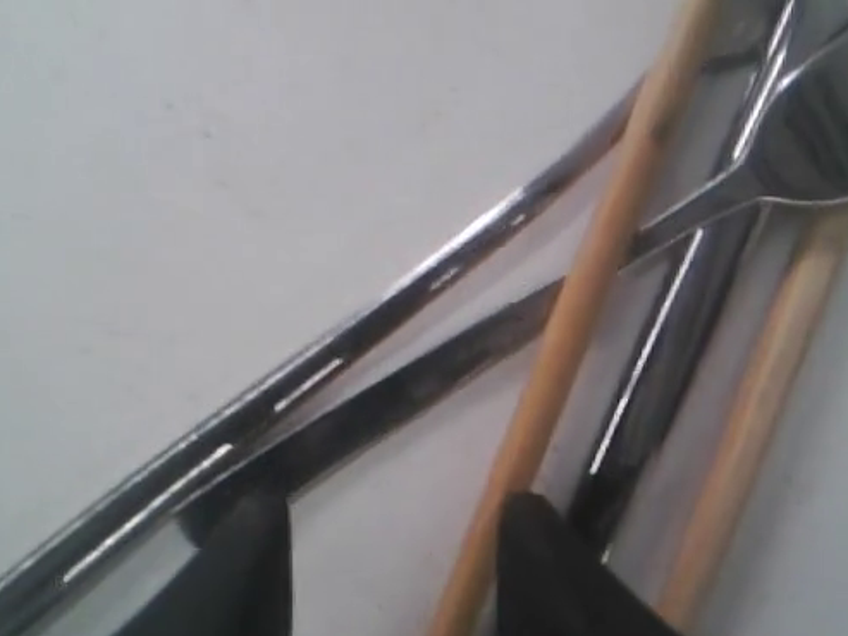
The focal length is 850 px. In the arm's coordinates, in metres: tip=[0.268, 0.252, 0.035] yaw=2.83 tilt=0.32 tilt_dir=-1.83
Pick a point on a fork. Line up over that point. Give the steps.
Fork: at (840, 129)
Where the gripper would land: (390, 546)
Gap right in the picture ≈ 0.071 m
Gap up in the picture ≈ 0.072 m
Picture right, in the arm's axes = (cos(yaw), sin(yaw)) = (cos(2.83), sin(2.83)) = (-0.952, 0.307)
Picture up, in the arm's axes = (-sin(yaw), cos(yaw)) = (-0.307, -0.952)
Move = gap right × picture right + gap up × picture up = 0.071 × (-0.952, 0.307) + 0.072 × (-0.307, -0.952) = (-0.090, -0.047) m
New position = tip + move = (0.268, 0.252) + (-0.090, -0.047) = (0.178, 0.205) m
Distance to move = √((-0.090)² + (-0.047)²) = 0.102 m
Lined up to begin with (within 0.02 m)? 0.102 ≥ 0.02, so no
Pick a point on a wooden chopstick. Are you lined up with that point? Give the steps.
Wooden chopstick: at (826, 244)
Where the gripper would land: (390, 546)
Gap right in the picture ≈ 0.074 m
Gap up in the picture ≈ 0.055 m
Picture right, in the arm's axes = (cos(yaw), sin(yaw)) = (cos(2.83), sin(2.83)) = (-0.952, 0.307)
Picture up, in the arm's axes = (-sin(yaw), cos(yaw)) = (-0.307, -0.952)
Move = gap right × picture right + gap up × picture up = 0.074 × (-0.952, 0.307) + 0.055 × (-0.307, -0.952) = (-0.087, -0.030) m
New position = tip + move = (0.268, 0.252) + (-0.087, -0.030) = (0.181, 0.222) m
Distance to move = √((-0.087)² + (-0.030)²) = 0.092 m
Lined up (within 0.02 m)? 0.092 ≥ 0.02, so no
